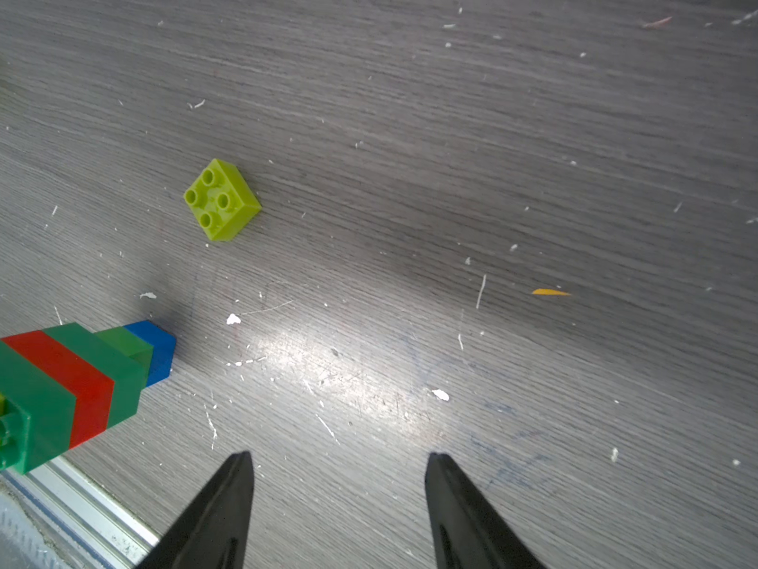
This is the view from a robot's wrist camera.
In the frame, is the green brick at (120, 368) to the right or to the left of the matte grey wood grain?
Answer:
left
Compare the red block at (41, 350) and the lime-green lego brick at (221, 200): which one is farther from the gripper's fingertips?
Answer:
the red block
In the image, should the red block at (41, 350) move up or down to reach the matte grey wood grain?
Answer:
up
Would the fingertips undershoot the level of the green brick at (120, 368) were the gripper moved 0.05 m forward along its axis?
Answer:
yes
